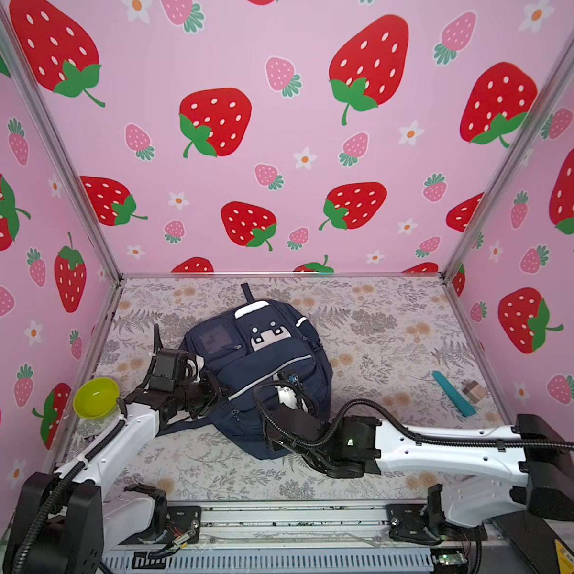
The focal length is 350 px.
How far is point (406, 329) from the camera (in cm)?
110.0
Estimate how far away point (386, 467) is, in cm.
50.5
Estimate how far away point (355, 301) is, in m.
1.18
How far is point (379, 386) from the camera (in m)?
0.97
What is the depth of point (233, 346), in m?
0.97
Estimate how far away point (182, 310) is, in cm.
114.8
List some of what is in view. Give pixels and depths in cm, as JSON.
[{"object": "green bowl", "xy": [92, 397], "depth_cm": 92.1}]
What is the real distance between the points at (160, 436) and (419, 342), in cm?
79.2
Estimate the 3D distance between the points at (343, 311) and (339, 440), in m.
0.66
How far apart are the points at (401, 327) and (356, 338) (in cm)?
15.6
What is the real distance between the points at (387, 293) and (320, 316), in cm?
26.0
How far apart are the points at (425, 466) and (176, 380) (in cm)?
46.2
